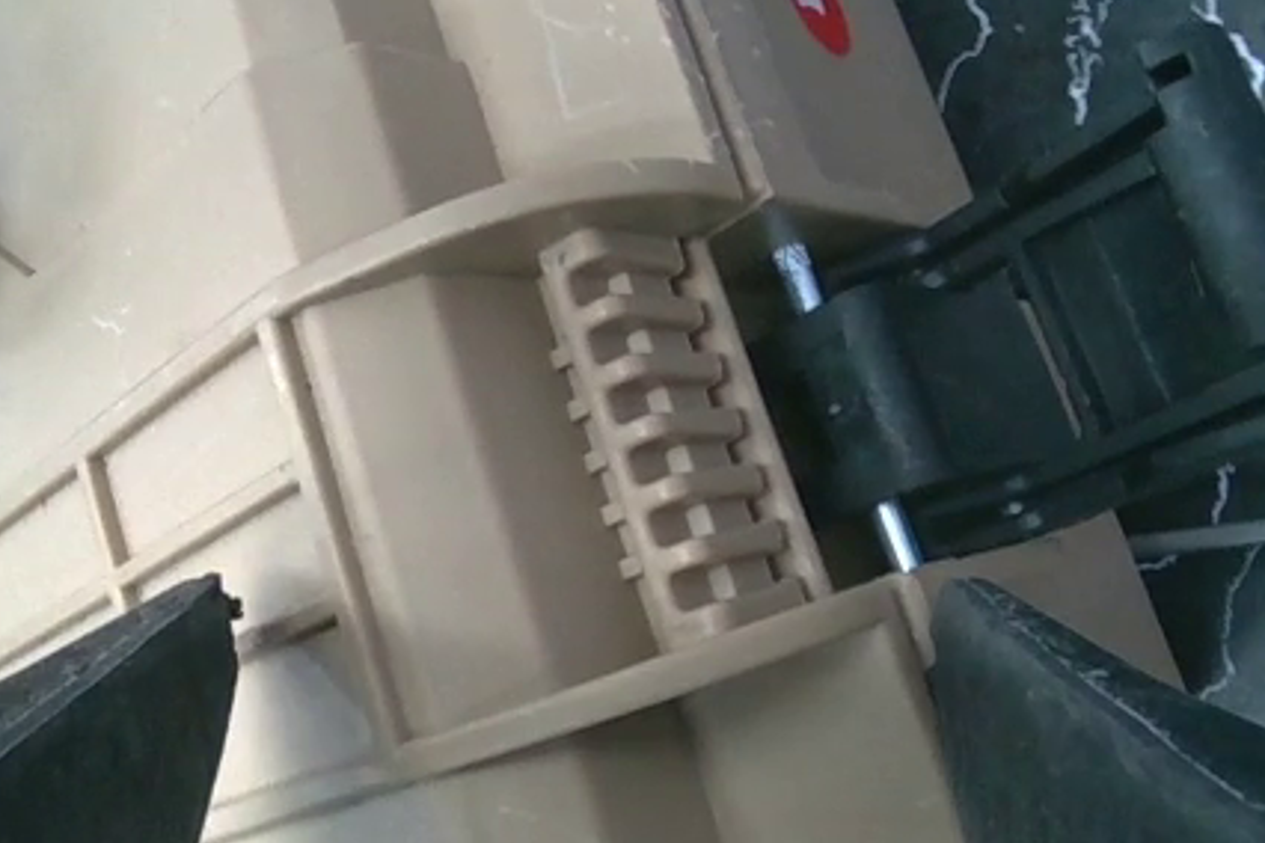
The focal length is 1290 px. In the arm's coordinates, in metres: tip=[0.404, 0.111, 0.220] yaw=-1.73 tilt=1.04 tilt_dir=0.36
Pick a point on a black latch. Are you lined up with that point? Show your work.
Black latch: at (939, 414)
Going straight down, the gripper lands at: (579, 599)
Error right in the picture ≈ 0.029 m
Error up in the picture ≈ 0.021 m
Picture right, in the arm's axes = (cos(yaw), sin(yaw)) = (cos(-1.73), sin(-1.73)) = (-0.159, -0.987)
Picture up, in the arm's axes = (-sin(yaw), cos(yaw)) = (0.987, -0.159)
Move = error right · picture right + error up · picture up = 0.029 · (-0.159, -0.987) + 0.021 · (0.987, -0.159) = (0.016, -0.032) m
Target = tip + move = (0.404, 0.111) + (0.016, -0.032) = (0.420, 0.079) m
Length of the move = √(0.016² + (-0.032)²) = 0.036 m
Lined up (within 0.02 m)? 0.036 ≥ 0.02, so no
